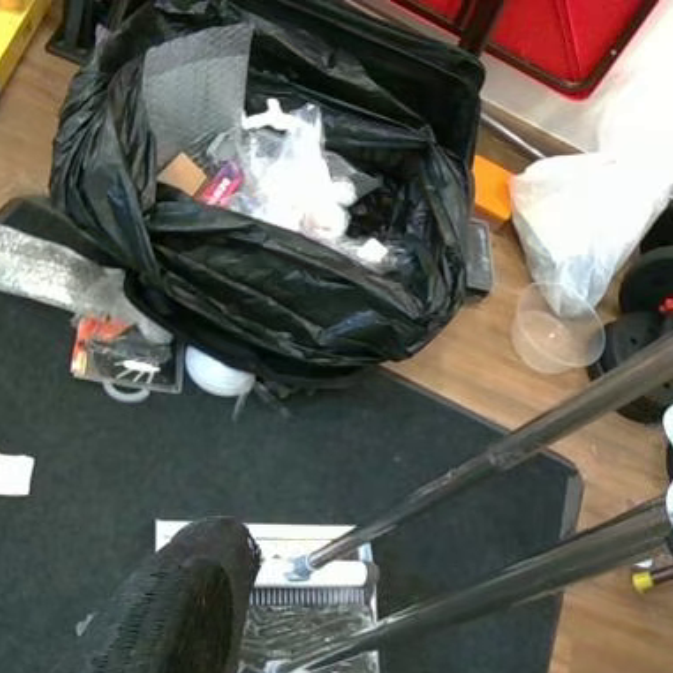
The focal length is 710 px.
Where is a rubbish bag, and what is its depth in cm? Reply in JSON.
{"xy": [260, 295], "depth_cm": 86.9}
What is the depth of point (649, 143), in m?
1.212
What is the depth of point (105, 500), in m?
0.832
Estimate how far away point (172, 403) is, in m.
0.917
